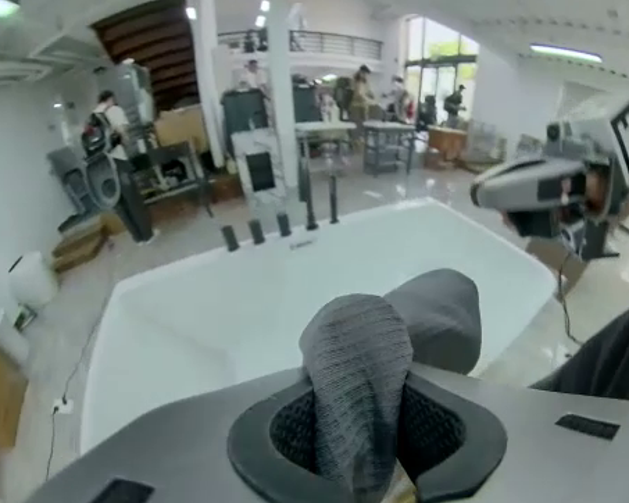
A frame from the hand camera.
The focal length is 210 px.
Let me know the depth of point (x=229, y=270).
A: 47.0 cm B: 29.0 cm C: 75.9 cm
C
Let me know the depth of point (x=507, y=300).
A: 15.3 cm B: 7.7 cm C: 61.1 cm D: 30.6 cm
C
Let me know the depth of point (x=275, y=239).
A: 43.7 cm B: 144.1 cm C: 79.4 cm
C
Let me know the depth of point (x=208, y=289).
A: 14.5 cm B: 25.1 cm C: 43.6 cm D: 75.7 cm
D
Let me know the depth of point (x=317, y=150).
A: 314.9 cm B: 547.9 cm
A
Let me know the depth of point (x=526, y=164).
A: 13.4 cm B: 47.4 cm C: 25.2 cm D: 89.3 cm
A
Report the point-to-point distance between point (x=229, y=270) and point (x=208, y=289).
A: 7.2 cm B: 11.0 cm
B
